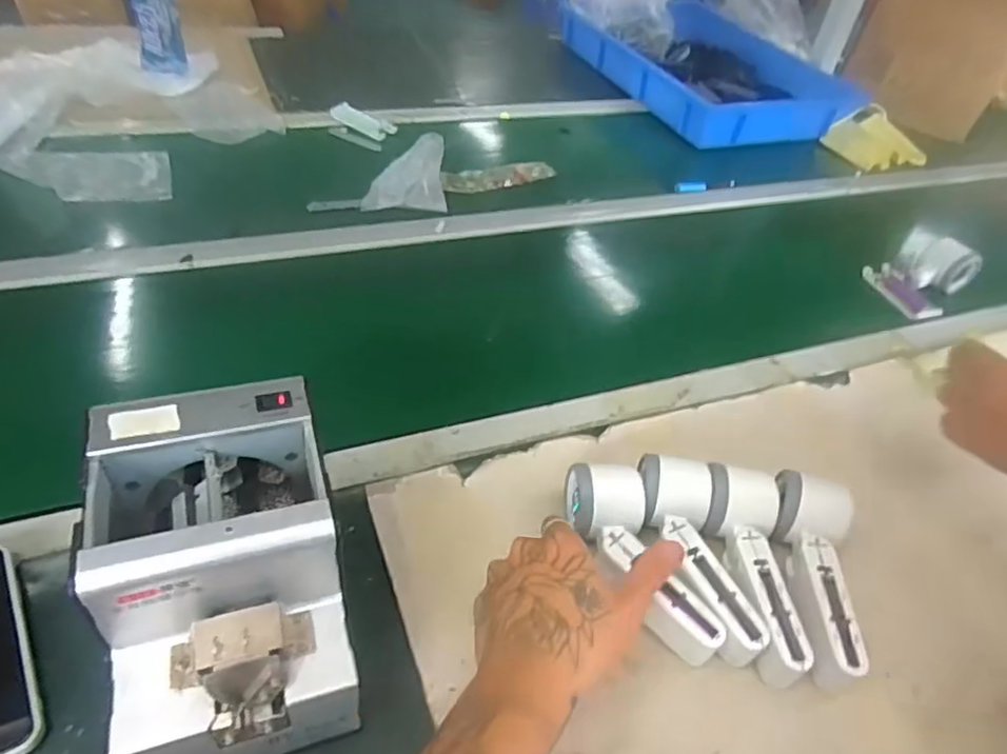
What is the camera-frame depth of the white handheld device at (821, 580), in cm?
49.7
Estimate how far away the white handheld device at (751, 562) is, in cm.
49.0
